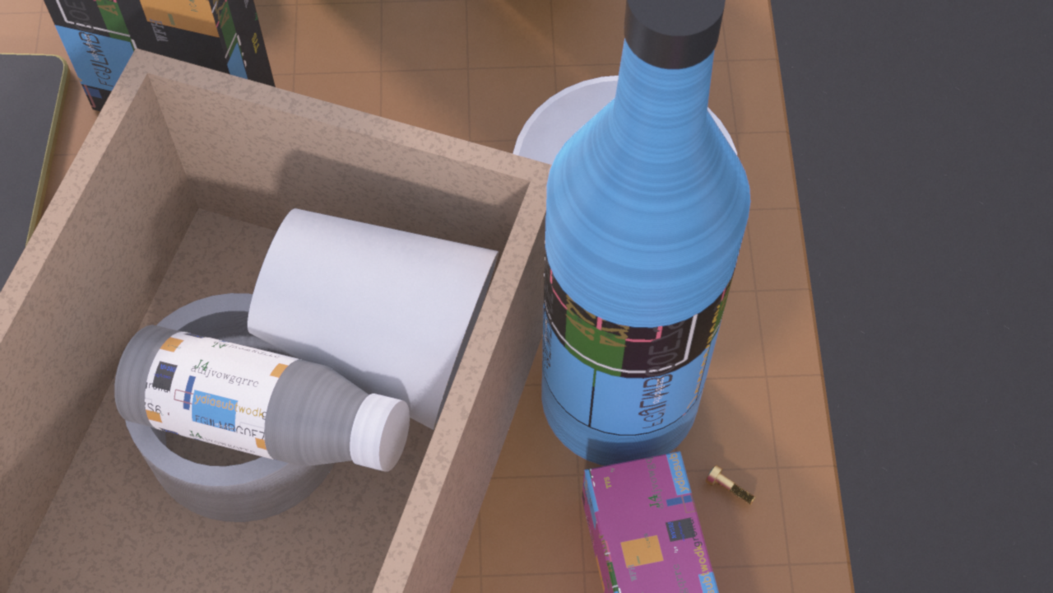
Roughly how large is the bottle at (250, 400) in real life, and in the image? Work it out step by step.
True span: about 12.6 cm
Endpoints: (118, 367), (406, 439)
Span in the image = sqrt((406 - 118)^2 + (439 - 367)^2) = 297 px
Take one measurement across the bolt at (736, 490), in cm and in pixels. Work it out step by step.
True span: about 2.3 cm
Endpoints: (710, 473), (752, 501)
Span in the image = sqrt((752 - 710)^2 + (501 - 473)^2) = 50 px
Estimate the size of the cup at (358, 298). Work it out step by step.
True span: about 9.3 cm
Endpoints: (264, 262), (468, 341)
Span in the image = sqrt((468 - 264)^2 + (341 - 262)^2) = 219 px
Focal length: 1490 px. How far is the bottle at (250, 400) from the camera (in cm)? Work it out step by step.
Distance from the camera = focal length * true span / span in the image = 1490 * 12.6 / 297 = 63.2 cm
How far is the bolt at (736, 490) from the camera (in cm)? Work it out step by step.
Distance from the camera = focal length * true span / span in the image = 1490 * 2.3 / 50 = 68.5 cm
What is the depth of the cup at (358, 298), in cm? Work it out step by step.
Distance from the camera = focal length * true span / span in the image = 1490 * 9.3 / 219 = 63.3 cm
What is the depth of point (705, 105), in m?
0.49
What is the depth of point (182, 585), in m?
0.68
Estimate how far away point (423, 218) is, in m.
0.70
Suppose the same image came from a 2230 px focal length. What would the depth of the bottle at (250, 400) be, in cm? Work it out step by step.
Distance from the camera = focal length * true span / span in the image = 2230 * 12.6 / 297 = 94.6 cm
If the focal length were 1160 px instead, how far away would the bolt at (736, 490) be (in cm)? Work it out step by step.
Distance from the camera = focal length * true span / span in the image = 1160 * 2.3 / 50 = 53.4 cm
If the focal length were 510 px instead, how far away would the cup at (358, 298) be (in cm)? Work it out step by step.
Distance from the camera = focal length * true span / span in the image = 510 * 9.3 / 219 = 21.7 cm
